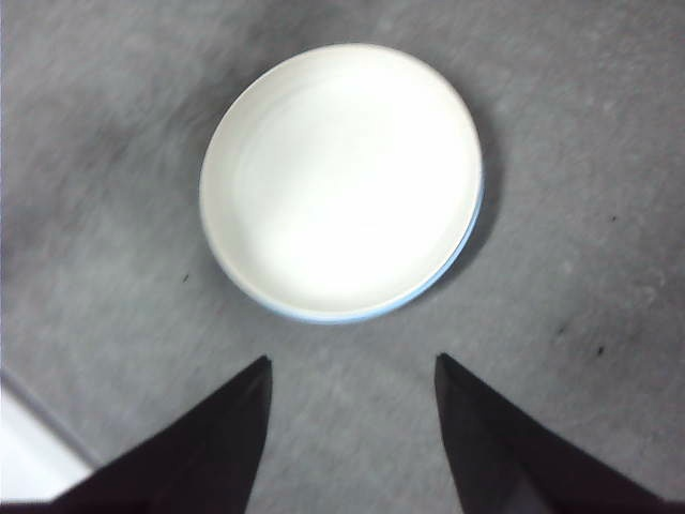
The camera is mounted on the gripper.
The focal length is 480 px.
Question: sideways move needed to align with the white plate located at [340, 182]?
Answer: 0.8 cm to the left

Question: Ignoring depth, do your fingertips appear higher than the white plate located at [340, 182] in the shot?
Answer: no

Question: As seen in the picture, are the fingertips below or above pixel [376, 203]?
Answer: below

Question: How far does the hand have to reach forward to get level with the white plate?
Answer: roughly 25.8 cm

